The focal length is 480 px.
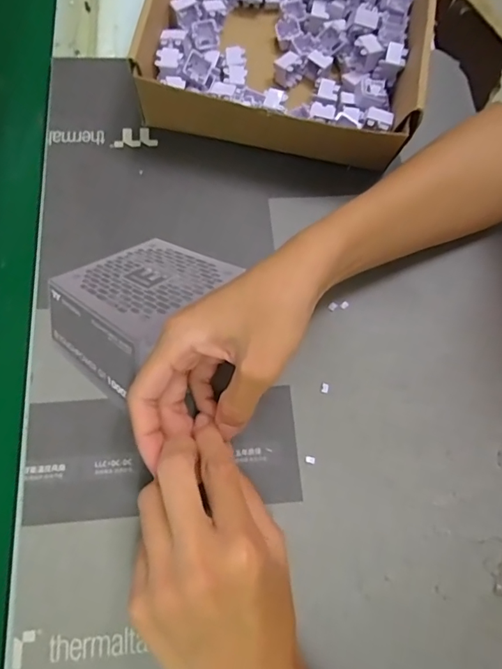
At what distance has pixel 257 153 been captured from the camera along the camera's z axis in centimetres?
36.3

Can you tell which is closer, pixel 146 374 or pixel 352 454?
pixel 146 374

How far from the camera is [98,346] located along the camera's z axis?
0.321m

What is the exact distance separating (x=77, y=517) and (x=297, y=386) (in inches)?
6.19

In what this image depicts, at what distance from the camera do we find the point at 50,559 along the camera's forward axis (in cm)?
28.9

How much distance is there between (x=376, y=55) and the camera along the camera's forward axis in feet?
1.160

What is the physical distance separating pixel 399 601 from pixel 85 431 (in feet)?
0.695

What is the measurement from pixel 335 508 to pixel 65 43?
0.431m

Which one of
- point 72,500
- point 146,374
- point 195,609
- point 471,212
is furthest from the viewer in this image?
point 471,212

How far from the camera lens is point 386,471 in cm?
31.3

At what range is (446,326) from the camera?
0.347m

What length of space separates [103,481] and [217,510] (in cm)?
9.6

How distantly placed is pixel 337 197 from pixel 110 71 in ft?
0.724

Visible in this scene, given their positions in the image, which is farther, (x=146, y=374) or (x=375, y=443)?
(x=375, y=443)

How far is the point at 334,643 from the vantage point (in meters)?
0.292

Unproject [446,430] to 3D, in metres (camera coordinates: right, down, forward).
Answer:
(0.126, 0.060, 0.322)

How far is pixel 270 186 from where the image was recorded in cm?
36.1

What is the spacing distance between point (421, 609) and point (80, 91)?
0.436 m

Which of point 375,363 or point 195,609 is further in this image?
point 375,363

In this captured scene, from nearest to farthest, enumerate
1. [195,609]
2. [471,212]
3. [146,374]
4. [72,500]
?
[195,609] → [146,374] → [72,500] → [471,212]

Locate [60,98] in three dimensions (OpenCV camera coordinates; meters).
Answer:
(-0.155, -0.192, 0.361)

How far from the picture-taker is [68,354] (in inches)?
12.52

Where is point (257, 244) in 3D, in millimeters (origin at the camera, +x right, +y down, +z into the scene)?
(4, -68, 349)
